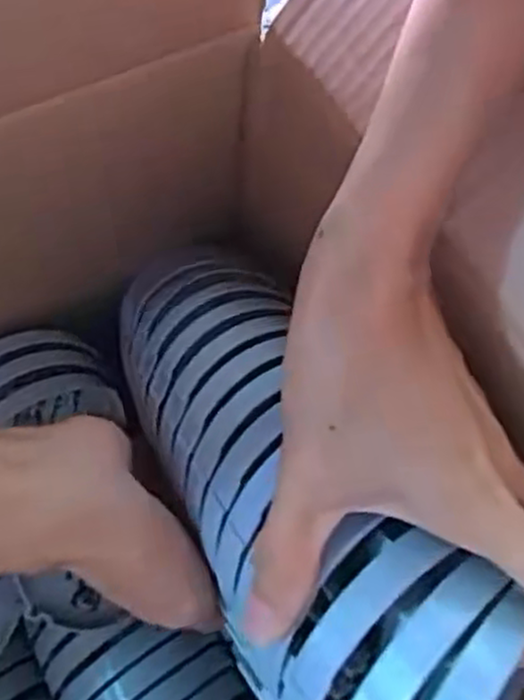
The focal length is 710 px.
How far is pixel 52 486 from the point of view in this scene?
11.53 inches

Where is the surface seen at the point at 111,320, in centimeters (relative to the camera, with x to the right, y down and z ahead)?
(-9.8, -2.2, 46.9)

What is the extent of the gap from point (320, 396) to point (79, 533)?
0.372ft

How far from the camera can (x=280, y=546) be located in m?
0.259

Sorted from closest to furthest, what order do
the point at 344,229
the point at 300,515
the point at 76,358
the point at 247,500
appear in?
the point at 344,229 < the point at 300,515 < the point at 247,500 < the point at 76,358

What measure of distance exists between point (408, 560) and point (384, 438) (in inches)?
2.13

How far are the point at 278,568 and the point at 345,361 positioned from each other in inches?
2.91

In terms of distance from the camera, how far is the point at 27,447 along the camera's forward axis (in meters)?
0.295

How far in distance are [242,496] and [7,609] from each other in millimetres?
254

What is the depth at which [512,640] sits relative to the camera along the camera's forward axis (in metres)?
0.255

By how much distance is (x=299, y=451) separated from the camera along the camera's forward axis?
0.818 feet

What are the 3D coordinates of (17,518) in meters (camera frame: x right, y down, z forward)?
(-0.091, 0.058, 0.282)

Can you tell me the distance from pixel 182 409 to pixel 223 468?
3.9cm

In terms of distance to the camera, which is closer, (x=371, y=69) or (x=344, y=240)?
(x=344, y=240)

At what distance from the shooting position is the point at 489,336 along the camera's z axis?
0.909ft

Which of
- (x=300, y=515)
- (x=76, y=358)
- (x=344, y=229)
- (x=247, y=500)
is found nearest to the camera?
(x=344, y=229)

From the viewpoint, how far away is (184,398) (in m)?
0.334

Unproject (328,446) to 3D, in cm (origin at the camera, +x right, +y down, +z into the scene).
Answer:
(2.1, 2.8, 24.2)

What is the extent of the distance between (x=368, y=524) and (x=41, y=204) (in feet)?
0.724

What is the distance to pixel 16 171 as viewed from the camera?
332 mm

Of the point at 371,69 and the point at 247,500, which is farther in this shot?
the point at 247,500

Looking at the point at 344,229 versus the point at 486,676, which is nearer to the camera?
the point at 344,229

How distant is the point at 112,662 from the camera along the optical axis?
49.4cm
